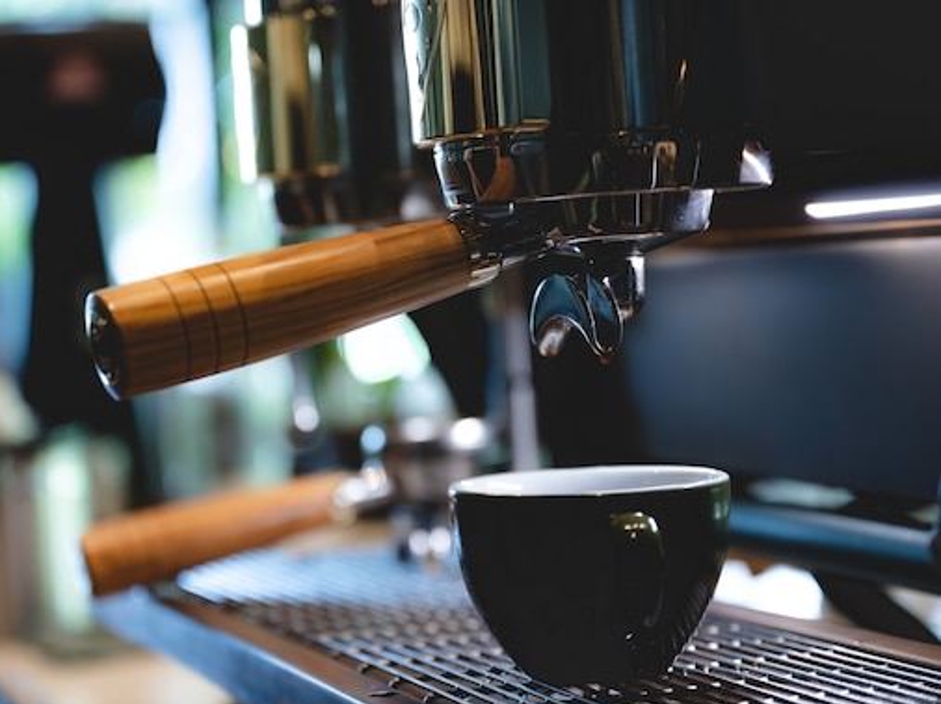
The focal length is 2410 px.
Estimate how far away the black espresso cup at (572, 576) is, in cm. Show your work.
Edges: (456, 553), (726, 553)
True size ≈ 7.5 cm
Size in pixels = 726 - 456 = 270 px
Distance from the camera = focal length · true size / size in pixels = 2410 · 7.5 / 270 = 66.9 cm
